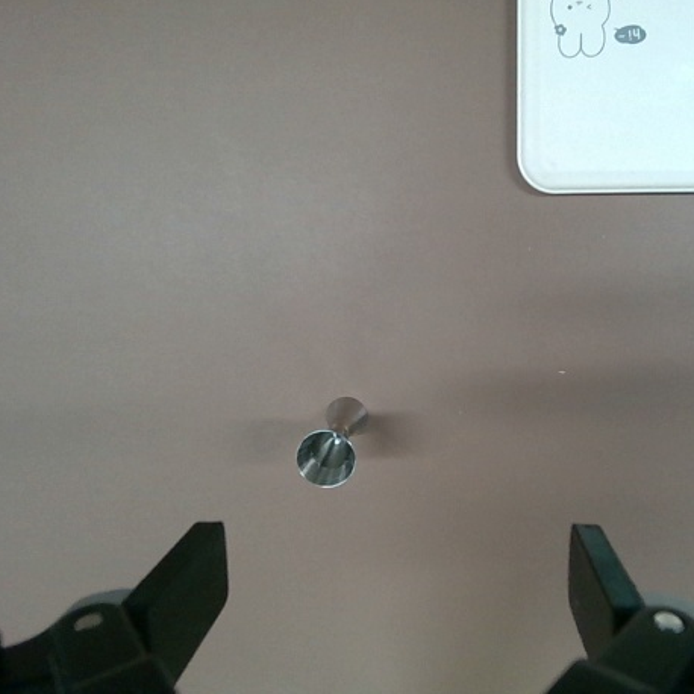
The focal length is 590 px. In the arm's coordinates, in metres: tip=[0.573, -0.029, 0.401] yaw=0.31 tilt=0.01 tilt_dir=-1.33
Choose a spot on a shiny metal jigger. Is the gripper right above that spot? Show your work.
Shiny metal jigger: pixel (325, 458)
Going straight down, the gripper lands at: (425, 358)
Gap right in the image ~ -0.081 m
Gap up in the image ~ -0.065 m
Image right, in the arm's axes = (cos(yaw), sin(yaw)) = (cos(0.31), sin(0.31)) = (0.952, 0.305)
Image up, in the arm's axes = (-sin(yaw), cos(yaw)) = (-0.305, 0.952)
Move = gap right * image right + gap up * image up = -0.081 * (0.952, 0.305) + (-0.065) * (-0.305, 0.952) = (-0.057, -0.087) m
Goal = tip + move = (0.573, -0.029) + (-0.057, -0.087) = (0.516, -0.116) m
Length of the move = sqrt((-0.057)**2 + (-0.087)**2) = 0.104 m
Lined up (within 0.02 m)? 0.104 >= 0.02, so no
